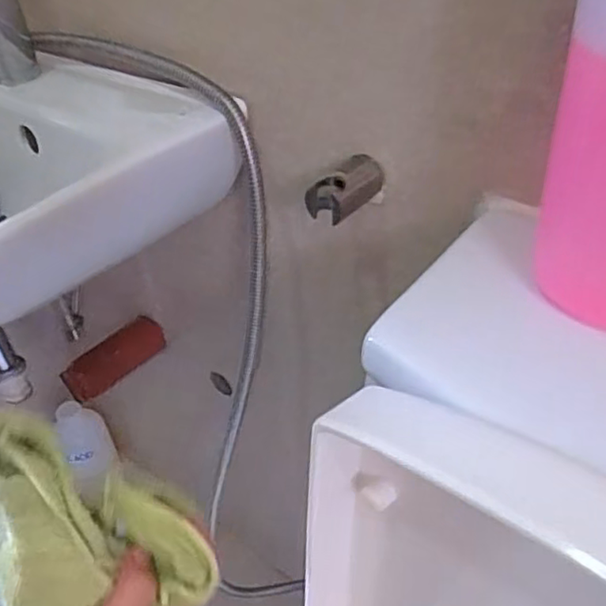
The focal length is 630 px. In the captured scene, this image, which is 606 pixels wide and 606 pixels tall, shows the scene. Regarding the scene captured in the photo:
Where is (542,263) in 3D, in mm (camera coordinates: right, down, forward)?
(123, -21, 323)

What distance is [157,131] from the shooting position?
476 mm

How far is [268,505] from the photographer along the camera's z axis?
0.864 meters

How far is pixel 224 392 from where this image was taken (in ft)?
2.710

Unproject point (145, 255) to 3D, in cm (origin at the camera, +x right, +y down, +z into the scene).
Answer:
(-19.3, -5.8, 77.0)

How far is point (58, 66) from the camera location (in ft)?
2.003

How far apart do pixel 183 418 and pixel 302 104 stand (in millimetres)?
531

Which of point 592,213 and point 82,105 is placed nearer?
point 592,213

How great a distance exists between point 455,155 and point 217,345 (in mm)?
456

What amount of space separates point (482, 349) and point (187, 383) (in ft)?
1.960

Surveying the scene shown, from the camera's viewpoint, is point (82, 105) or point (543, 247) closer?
point (543, 247)

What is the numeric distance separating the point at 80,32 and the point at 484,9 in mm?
393

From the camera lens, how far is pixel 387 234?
19.59 inches

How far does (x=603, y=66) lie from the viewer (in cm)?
25.0

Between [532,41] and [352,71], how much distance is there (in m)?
0.124

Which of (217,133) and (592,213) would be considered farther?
(217,133)

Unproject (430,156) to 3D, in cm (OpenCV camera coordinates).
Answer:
(8.8, -10.1, 43.2)

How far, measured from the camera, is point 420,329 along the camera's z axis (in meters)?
0.333

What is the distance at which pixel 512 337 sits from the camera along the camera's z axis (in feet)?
1.013

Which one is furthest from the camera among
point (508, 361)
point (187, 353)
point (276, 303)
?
point (187, 353)

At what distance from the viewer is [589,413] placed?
10.53 inches

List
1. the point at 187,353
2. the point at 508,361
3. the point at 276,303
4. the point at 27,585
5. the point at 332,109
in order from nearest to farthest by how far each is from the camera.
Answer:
the point at 508,361
the point at 27,585
the point at 332,109
the point at 276,303
the point at 187,353

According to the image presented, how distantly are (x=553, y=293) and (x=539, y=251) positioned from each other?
2.3 cm
